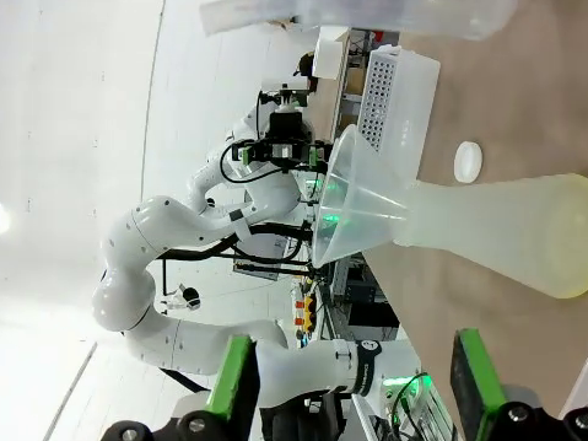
(1) Work out how far the spot at pixel x=297, y=421 is from the camera's viewpoint.
Options: 1.66 m | 2.57 m
Solution: 2.57 m
(2) Work out whether the flask at x=518, y=234 or the spot at pixel x=124, y=21 is the more distant one.
Options: the flask at x=518, y=234 | the spot at pixel x=124, y=21
Solution: the spot at pixel x=124, y=21
(3) The spot at pixel x=414, y=78 or the spot at pixel x=503, y=146: which one is farther away from the camera?
Options: the spot at pixel x=414, y=78 | the spot at pixel x=503, y=146
Solution: the spot at pixel x=414, y=78
(4) Tell me the distance between the camera and the spot at pixel x=538, y=269.
Options: 0.29 m | 0.09 m | 0.53 m | 0.16 m
Solution: 0.29 m
(5) Is the spot at pixel x=289, y=49 less than 2.4 m out from the lens?
Options: Yes | No
Solution: No
(6) In this image, is the spot at pixel x=258, y=63 over 5.5 m away from the camera?
Options: Yes | No
Solution: No
(7) Straight-line distance, the spot at pixel x=289, y=49 to the flask at x=518, y=234?
Options: 2.15 m | 1.19 m | 3.87 m
Solution: 3.87 m
